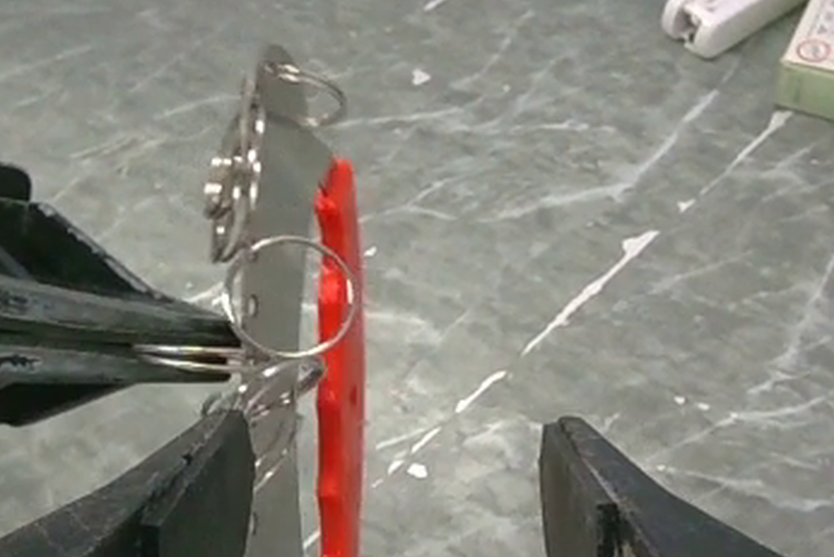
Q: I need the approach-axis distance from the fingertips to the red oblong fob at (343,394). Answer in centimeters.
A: Something like 2.8cm.
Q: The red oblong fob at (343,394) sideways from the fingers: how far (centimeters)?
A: Around 1.5cm left.
